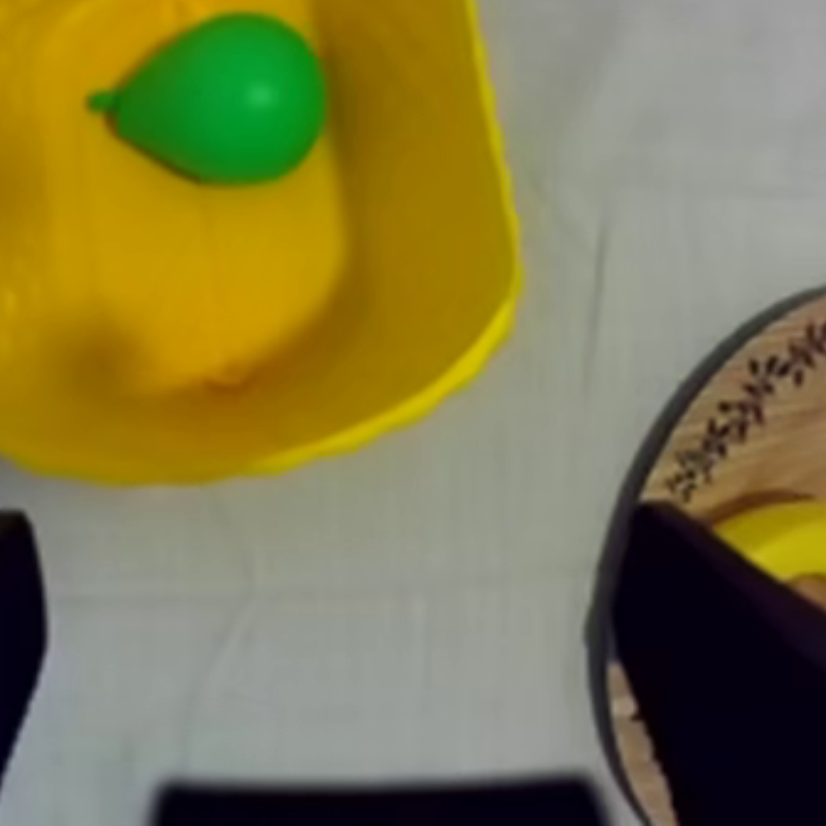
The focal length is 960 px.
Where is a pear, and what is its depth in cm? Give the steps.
Pixel: (223, 97)
Edge pixels: (174, 41), (273, 179)
Apparent size = √((273 - 174)² + (179 - 41)²) = 170 px
Real size ≈ 6.5 cm
Depth = focal length × real size / apparent size = 960 × 6.5 / 170 = 36.7 cm
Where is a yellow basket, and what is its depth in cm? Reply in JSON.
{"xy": [464, 269], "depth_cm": 31.9}
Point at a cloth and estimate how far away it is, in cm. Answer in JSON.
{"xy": [772, 122], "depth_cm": 43.5}
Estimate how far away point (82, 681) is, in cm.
39.8
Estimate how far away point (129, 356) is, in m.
0.39
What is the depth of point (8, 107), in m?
0.36
